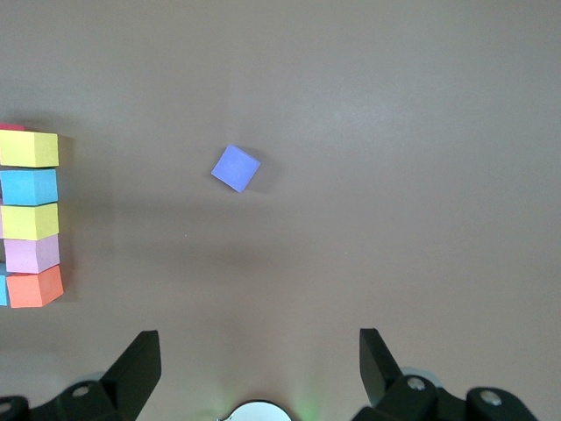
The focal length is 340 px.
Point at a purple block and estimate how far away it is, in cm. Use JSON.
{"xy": [28, 256], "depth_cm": 60.8}
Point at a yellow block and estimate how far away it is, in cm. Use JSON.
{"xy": [24, 223], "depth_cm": 59.5}
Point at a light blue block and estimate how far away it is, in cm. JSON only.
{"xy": [4, 300], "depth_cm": 62.7}
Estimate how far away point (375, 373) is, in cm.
12.4
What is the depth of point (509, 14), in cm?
57.4
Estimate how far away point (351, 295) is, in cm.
67.1
